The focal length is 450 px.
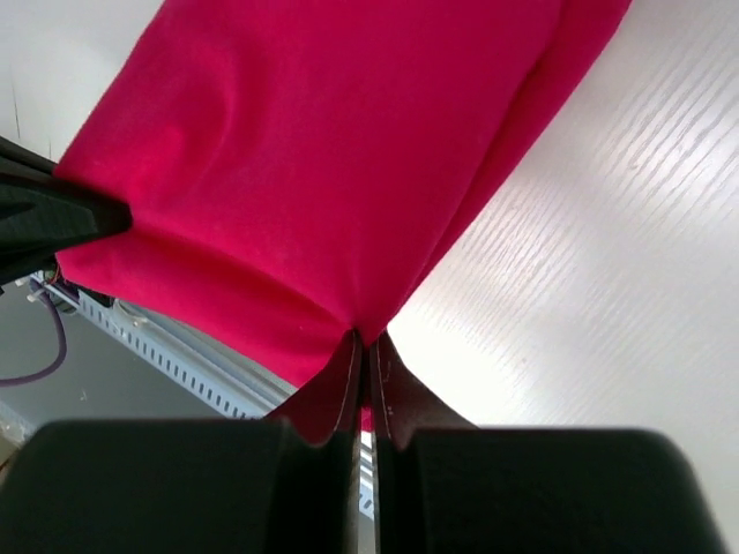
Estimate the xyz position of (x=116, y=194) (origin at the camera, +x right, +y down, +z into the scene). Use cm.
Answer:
(-10.6, -3.5, 18.4)

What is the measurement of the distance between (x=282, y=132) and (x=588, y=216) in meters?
0.18

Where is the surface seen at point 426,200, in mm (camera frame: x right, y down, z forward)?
(20, -29, 168)

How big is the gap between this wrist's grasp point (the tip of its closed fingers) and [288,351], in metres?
0.04

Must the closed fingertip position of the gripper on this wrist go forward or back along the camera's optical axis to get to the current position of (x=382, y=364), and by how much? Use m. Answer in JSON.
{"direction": "back", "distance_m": 0.043}

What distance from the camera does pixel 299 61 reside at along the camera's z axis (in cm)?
17.1

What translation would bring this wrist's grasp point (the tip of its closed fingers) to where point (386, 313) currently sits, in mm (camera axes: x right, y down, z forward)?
(6, -5, 11)

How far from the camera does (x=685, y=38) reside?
20.6 centimetres

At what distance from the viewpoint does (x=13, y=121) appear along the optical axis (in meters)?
0.41

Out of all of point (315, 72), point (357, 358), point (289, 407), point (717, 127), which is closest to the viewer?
point (289, 407)

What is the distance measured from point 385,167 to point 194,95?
0.08 meters

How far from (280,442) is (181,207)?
0.584ft

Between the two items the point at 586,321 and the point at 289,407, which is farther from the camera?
the point at 586,321

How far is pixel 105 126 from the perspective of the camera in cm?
17.4

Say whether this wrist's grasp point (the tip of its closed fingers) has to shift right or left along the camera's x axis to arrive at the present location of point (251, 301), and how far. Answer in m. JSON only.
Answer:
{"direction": "left", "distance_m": 0.048}

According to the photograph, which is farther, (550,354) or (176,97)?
(550,354)

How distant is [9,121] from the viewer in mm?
407

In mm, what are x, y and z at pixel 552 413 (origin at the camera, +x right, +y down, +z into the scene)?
(127, 96, 314)

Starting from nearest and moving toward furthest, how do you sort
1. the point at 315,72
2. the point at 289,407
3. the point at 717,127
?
the point at 289,407
the point at 315,72
the point at 717,127

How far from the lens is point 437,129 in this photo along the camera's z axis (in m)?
0.17

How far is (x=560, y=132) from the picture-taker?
9.46 inches

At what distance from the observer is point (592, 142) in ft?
0.78

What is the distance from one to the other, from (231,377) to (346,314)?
317 mm

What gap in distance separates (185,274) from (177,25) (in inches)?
3.81

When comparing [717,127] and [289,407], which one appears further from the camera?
[717,127]

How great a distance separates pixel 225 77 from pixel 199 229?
0.06 metres

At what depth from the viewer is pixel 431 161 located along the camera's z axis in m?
0.17
